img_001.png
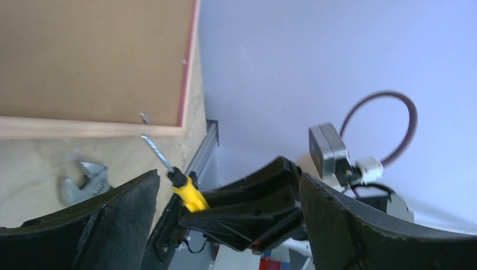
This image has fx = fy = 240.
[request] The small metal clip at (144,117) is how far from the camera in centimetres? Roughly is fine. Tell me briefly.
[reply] I'd estimate 34cm.
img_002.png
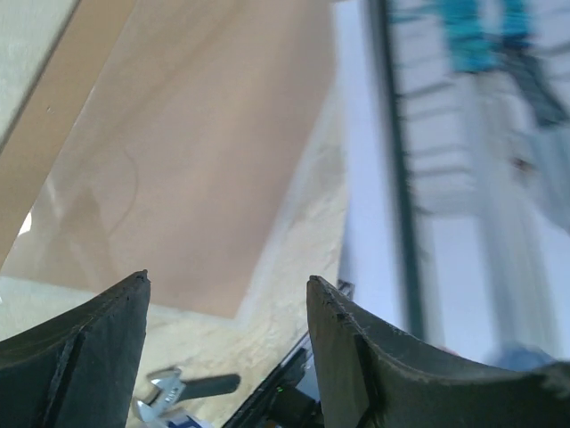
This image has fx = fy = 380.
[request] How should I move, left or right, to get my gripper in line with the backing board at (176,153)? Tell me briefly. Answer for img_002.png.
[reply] It's left for the backing board at (176,153).
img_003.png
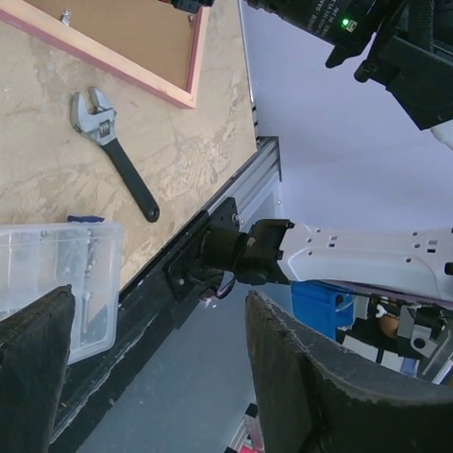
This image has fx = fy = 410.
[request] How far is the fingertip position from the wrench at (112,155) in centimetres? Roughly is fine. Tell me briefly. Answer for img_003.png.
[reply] Distance is 32cm.
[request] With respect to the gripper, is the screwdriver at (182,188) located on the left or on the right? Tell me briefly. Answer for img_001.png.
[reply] Left, judging by the image.
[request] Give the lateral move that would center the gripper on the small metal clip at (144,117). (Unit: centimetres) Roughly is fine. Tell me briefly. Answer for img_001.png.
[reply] That's 13cm left.
